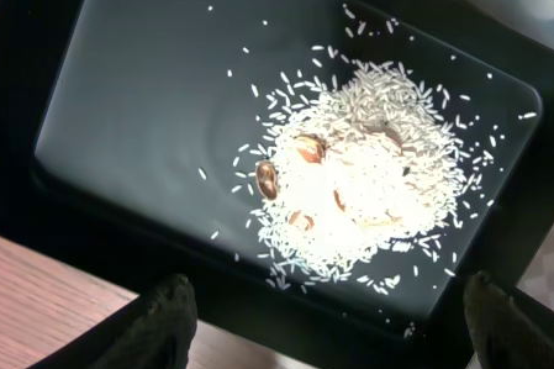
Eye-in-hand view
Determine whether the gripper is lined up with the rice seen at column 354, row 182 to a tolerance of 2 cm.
No.
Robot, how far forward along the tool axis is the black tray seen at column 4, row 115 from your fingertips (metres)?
Roughly 0.115 m.
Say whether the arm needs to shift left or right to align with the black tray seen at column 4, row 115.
Left.
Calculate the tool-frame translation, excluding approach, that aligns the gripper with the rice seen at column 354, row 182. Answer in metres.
Right: 0.015 m and down: 0.036 m.
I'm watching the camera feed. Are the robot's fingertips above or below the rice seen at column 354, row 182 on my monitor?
Below.
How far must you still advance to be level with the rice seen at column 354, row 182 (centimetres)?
Roughly 11.4 cm.
